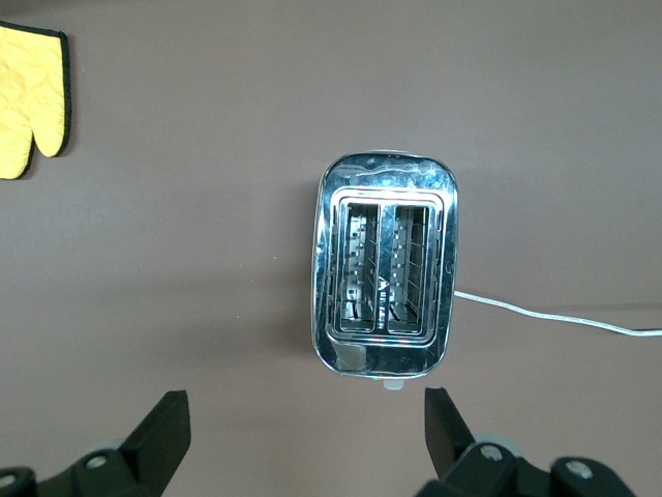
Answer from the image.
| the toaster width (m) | 0.15 |
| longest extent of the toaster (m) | 0.24 |
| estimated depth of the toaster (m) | 0.43 |
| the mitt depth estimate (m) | 0.58 |
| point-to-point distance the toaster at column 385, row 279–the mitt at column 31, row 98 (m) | 0.58 |
